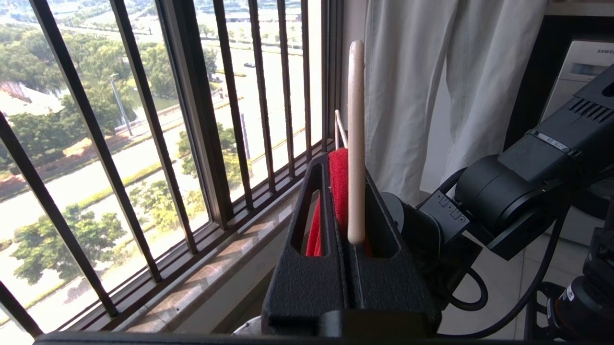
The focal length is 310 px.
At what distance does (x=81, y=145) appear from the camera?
2.177 ft

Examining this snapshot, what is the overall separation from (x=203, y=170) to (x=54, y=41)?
0.49m

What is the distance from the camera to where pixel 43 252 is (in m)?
0.67

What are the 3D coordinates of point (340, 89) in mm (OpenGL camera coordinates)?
(167, 416, -1524)

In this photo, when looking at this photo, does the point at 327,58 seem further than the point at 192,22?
Yes

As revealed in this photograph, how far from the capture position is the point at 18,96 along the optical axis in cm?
56.8

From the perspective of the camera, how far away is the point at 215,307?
102.4 centimetres

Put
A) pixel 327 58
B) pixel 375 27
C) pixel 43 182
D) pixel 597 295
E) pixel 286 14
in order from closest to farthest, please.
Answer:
pixel 597 295 < pixel 43 182 < pixel 375 27 < pixel 286 14 < pixel 327 58

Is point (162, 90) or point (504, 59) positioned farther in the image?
point (162, 90)

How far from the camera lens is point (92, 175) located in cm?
69.9

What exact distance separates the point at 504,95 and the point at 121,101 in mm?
869

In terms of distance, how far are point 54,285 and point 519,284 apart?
1.56 meters

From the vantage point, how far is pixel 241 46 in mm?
975

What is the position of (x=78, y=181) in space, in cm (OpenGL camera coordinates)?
(-49.5, -1.6, -67.9)

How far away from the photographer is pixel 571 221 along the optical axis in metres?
1.38

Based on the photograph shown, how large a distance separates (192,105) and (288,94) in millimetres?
421

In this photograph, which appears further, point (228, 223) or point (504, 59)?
point (228, 223)

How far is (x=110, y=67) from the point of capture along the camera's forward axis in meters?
0.69

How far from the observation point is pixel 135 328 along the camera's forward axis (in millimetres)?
830

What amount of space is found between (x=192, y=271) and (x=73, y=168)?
1.564 feet

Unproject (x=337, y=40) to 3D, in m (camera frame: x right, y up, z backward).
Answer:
(0.138, 0.583, -1.358)

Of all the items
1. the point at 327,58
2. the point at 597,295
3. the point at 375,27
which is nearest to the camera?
the point at 597,295

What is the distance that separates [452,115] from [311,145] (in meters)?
0.70
